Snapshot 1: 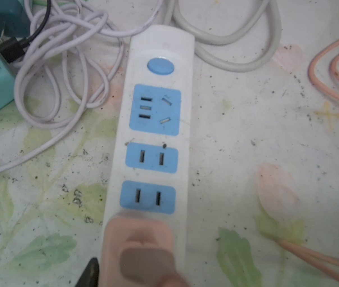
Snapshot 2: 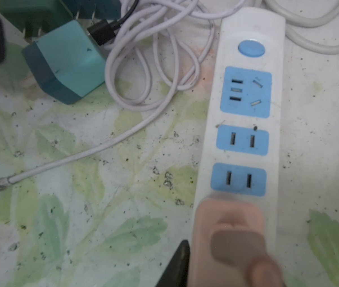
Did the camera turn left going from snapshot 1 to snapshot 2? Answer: Yes.
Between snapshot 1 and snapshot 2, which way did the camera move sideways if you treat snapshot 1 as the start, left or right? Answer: Left.
